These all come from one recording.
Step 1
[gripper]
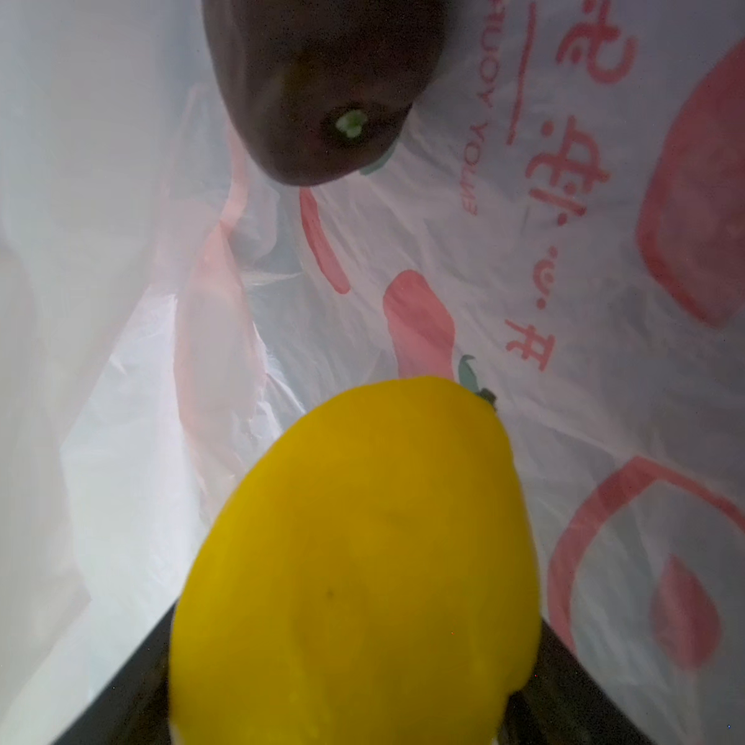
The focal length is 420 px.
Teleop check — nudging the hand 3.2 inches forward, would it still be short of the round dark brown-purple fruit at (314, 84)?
No.
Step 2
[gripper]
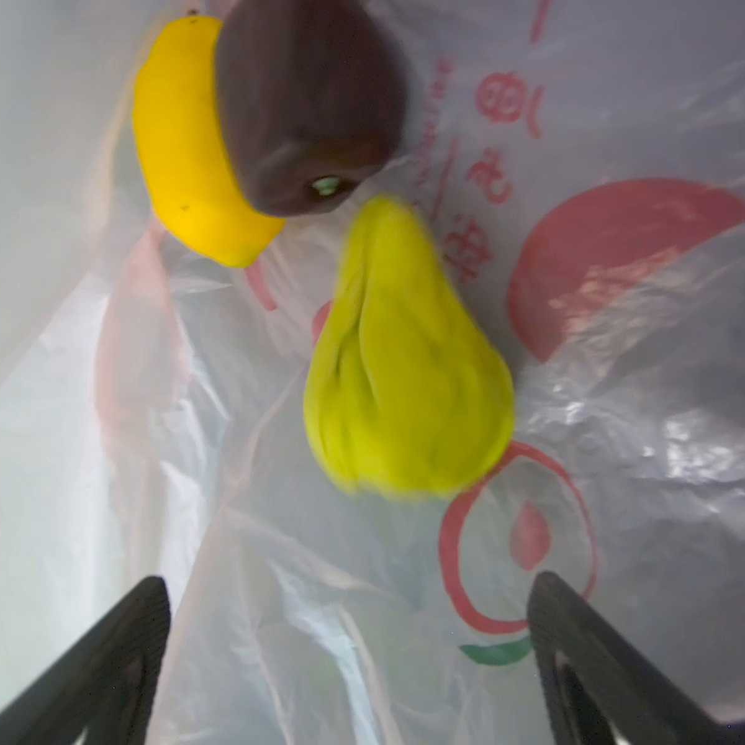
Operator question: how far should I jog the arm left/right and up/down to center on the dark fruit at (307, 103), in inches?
0.3 left / 3.8 up
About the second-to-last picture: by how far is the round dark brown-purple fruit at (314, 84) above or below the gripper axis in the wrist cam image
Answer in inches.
3.8 up
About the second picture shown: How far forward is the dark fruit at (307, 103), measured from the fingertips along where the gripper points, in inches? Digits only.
2.9
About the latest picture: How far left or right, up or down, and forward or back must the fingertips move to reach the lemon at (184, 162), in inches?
2.3 left / 3.1 up / 4.4 forward
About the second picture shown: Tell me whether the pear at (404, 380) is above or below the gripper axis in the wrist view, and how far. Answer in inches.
1.3 up
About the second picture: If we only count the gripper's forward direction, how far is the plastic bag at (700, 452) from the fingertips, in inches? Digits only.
0.9
